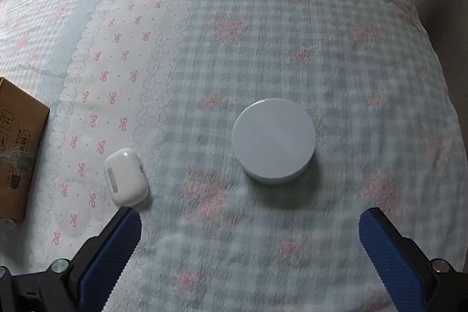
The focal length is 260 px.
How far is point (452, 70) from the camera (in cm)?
39.8
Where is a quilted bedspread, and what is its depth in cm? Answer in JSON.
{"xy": [146, 36], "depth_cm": 30.3}
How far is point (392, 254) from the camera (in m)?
0.077
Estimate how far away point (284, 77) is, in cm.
26.5
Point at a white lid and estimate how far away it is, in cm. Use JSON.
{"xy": [274, 132], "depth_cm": 20.5}
